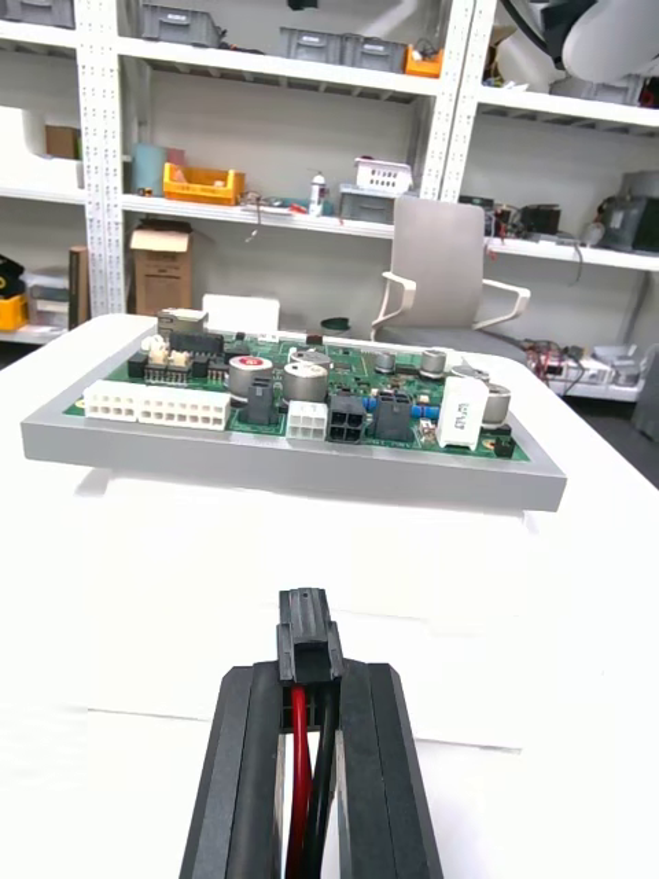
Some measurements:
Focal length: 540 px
Width of the white plastic socket at <301, 419> greater than 3 cm? Write 1 for yes and 0 for no.
Answer:
0
